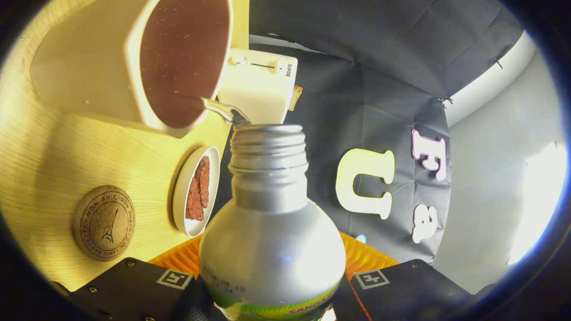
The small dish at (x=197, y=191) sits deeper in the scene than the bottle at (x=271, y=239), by 27 cm.
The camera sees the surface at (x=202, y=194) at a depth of 36 cm.
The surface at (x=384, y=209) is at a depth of 76 cm.
